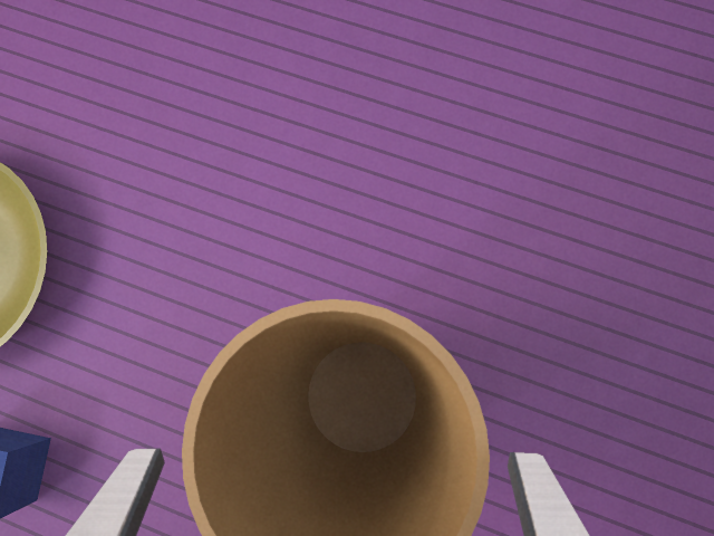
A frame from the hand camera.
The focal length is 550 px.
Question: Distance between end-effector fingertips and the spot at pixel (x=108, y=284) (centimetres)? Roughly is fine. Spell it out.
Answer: eighteen centimetres

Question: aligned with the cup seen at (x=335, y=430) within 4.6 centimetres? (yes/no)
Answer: no

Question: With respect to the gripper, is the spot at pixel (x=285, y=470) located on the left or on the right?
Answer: left

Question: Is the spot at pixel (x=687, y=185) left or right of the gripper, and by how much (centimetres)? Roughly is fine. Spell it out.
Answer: fifteen centimetres right

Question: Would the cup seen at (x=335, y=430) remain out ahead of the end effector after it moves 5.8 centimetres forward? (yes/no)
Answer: yes

